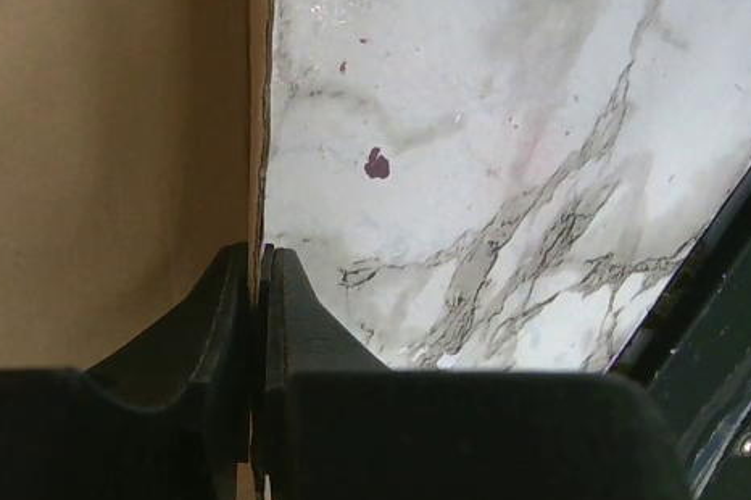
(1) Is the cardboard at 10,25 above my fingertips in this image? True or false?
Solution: True
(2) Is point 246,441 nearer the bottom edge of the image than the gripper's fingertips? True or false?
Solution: True
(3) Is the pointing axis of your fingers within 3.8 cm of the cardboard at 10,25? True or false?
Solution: False
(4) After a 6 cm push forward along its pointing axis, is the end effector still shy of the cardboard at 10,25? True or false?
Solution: False
